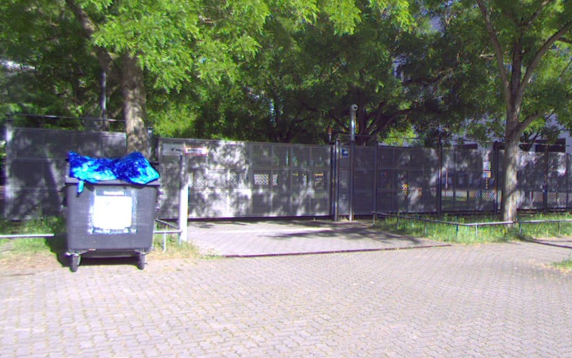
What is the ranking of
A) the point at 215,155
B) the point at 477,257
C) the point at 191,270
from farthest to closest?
the point at 215,155 → the point at 477,257 → the point at 191,270

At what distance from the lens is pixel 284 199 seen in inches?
661

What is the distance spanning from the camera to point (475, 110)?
65.9 feet

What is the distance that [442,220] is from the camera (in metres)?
13.7

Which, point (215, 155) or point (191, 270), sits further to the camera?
point (215, 155)

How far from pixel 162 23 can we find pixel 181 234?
5.67m

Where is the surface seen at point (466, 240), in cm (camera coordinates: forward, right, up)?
(1152, 378, -124)

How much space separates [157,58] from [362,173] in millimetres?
11447

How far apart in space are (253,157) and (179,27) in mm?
9528

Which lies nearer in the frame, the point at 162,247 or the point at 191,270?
the point at 191,270

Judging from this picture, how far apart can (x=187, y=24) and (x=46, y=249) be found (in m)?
4.27

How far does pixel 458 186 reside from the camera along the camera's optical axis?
62.1 feet

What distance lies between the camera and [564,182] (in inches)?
823

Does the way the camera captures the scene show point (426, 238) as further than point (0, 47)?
No

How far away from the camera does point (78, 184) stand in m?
8.25

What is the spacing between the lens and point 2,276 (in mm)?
7688

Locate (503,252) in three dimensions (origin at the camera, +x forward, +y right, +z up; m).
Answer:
(10.02, 4.00, -1.31)

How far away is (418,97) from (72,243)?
49.3 feet

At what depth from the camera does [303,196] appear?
17024 mm

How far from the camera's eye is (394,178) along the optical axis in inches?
707

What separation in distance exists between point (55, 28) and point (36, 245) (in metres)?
10.8

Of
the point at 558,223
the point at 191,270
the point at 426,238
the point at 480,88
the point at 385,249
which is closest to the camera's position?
the point at 191,270

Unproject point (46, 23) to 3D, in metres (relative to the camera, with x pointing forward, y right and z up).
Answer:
(18.23, -6.99, 4.44)
